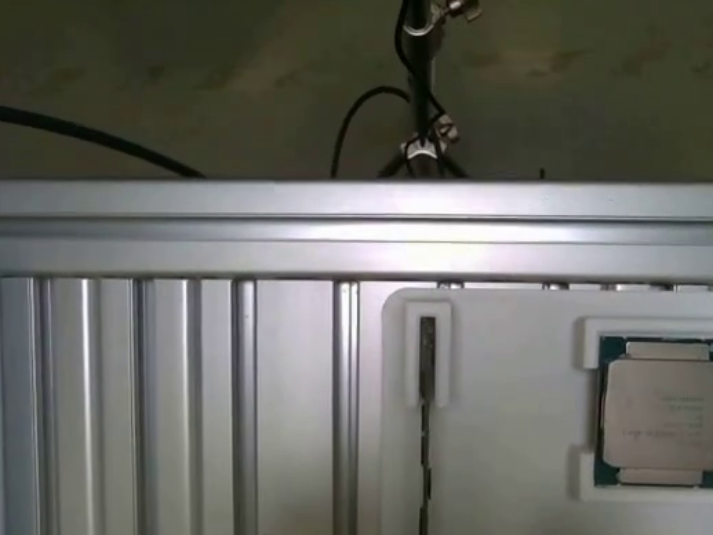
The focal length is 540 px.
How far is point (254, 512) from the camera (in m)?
0.212
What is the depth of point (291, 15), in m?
1.062
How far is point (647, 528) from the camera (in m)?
0.200
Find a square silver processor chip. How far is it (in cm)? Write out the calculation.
Location: (665, 407)
Opposite edges: (665, 469), (667, 360)
Span in the image = √((667 - 665)² + (469 - 360)²) = 109 px
Actual span ≈ 3.8 cm
Distance from the camera = focal length · actual span / span in the image = 540 · 3.8 / 109 = 18.8 cm
